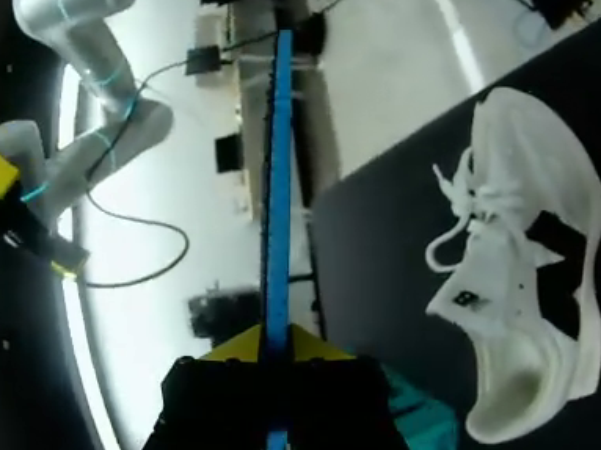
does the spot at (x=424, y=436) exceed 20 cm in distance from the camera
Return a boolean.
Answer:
true
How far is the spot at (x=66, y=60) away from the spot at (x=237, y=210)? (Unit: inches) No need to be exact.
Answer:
109 in
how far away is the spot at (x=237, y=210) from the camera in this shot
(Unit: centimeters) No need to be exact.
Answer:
315 cm
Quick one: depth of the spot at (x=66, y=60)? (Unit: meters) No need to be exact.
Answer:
0.39 m
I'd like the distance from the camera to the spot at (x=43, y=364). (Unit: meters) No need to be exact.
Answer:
2.33 m
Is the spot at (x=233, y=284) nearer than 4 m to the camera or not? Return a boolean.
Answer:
true
